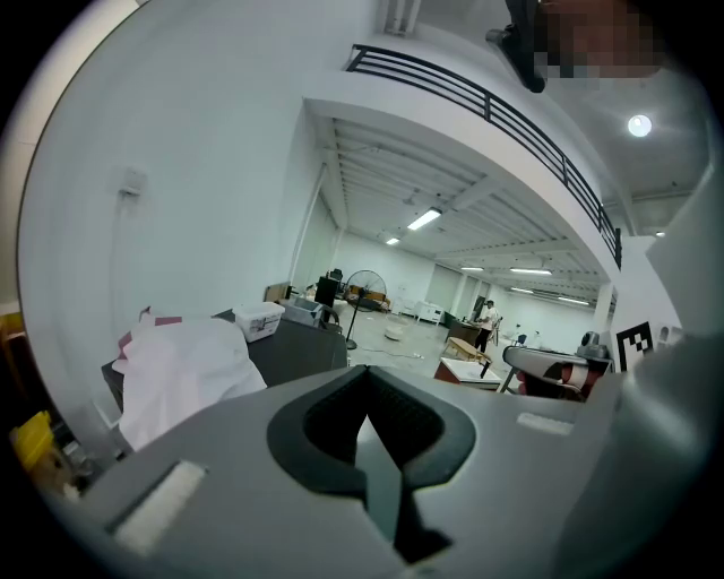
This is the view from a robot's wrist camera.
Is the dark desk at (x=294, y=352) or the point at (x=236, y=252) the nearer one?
The dark desk at (x=294, y=352) is nearer.
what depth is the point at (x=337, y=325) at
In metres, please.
About 2.78 m from the camera.
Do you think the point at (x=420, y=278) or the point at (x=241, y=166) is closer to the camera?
It's the point at (x=241, y=166).
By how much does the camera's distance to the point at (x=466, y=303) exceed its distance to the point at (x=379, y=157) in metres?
by 2.99 m
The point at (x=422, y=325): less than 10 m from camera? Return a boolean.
true
